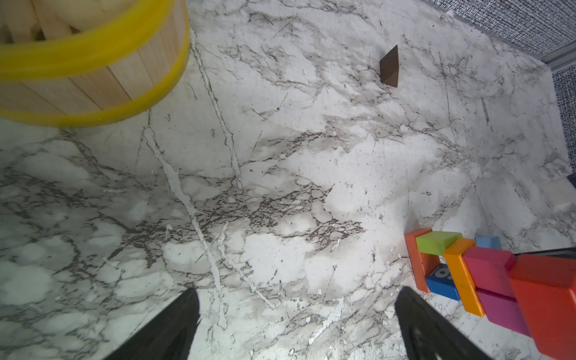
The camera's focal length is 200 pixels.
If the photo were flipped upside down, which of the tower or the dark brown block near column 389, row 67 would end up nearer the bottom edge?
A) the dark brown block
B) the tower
A
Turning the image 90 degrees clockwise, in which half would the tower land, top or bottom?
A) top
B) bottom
B
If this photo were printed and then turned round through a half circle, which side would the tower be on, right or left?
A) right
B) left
B
